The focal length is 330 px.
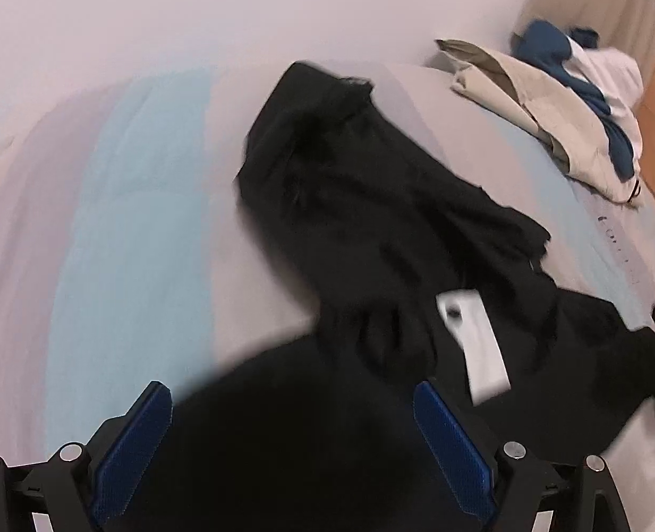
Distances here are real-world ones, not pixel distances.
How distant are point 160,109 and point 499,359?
1.557 ft

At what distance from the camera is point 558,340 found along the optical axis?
0.774 feet

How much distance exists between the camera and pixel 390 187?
30.4 centimetres

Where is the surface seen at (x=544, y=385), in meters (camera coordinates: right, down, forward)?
(0.181, 0.091, 0.210)

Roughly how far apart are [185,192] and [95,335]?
15.9 centimetres

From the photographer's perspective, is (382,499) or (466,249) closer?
(382,499)

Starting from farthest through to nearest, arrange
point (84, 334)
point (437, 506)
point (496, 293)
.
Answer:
point (496, 293) > point (84, 334) > point (437, 506)

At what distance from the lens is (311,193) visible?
0.292 meters

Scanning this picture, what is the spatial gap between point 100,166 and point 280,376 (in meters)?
0.312

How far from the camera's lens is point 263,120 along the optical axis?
27.8 cm

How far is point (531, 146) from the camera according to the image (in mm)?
454

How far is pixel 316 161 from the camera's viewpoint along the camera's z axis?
312 millimetres

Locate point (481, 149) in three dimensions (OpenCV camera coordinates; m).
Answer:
(0.222, -0.169, 0.409)

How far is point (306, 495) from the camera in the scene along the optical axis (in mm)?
146

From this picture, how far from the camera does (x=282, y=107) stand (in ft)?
0.926

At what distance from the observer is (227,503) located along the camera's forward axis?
13.6 centimetres

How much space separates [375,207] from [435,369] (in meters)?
0.151

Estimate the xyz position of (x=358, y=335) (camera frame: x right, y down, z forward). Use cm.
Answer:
(2.0, 4.3, 20.0)

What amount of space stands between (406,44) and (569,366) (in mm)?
604

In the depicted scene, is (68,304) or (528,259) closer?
(68,304)

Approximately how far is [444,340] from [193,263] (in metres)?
0.200

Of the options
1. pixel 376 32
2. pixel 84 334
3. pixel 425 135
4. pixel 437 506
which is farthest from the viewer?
pixel 376 32

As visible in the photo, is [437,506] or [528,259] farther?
[528,259]
